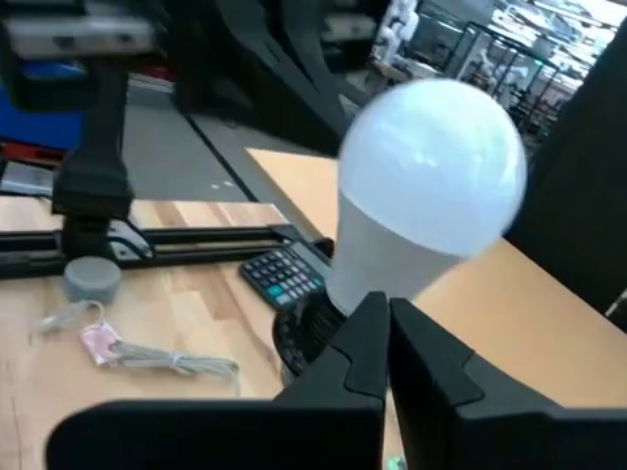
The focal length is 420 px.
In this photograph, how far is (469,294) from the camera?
36.64 inches

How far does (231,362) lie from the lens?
552 millimetres

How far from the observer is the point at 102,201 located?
55.4 cm

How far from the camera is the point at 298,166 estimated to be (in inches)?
45.14

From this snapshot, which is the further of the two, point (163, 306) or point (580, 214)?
point (580, 214)

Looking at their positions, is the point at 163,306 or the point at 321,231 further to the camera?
the point at 321,231

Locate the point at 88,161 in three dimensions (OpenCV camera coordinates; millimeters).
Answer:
(-270, -89, 530)

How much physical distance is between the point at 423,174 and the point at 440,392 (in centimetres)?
7.0

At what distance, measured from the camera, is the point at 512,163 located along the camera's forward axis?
11.8cm

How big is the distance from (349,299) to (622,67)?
54.66 inches

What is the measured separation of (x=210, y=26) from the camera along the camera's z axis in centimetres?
16.6

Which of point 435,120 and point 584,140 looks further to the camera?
point 584,140

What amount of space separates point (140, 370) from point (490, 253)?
0.98m

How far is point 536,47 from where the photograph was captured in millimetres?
5095

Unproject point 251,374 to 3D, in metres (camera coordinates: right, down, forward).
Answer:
(-0.079, 0.180, 0.553)

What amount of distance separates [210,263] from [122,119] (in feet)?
0.87

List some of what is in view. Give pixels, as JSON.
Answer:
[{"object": "black socket", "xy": [306, 330]}]

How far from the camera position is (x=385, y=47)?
10.597 feet
